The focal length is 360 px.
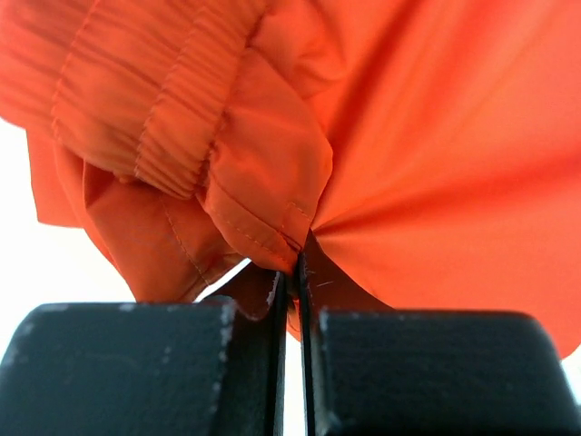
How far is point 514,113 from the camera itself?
0.489 ft

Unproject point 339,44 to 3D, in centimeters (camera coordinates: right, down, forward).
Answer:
(2.0, -6.5, 13.5)

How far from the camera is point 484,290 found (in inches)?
6.95

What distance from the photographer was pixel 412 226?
164mm

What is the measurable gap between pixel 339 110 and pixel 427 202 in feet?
0.20

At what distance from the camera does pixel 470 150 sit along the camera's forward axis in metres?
0.15

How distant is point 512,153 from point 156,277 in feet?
0.53

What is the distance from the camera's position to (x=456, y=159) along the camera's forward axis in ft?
0.51

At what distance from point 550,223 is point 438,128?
0.08 metres

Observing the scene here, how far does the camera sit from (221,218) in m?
0.11

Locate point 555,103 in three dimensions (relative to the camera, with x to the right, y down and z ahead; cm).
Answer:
(11.5, -4.5, 14.4)

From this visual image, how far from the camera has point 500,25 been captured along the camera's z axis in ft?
0.44

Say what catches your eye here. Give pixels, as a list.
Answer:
- gathered elastic waistband (158, 103)

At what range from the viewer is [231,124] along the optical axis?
113 mm

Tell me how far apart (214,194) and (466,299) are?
0.480ft
